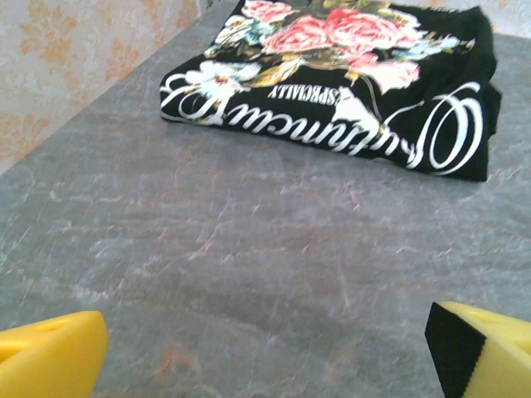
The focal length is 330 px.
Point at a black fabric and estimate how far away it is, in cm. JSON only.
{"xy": [362, 78], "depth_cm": 21.5}
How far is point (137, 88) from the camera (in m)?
0.287
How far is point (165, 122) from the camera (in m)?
0.258
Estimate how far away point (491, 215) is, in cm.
20.3
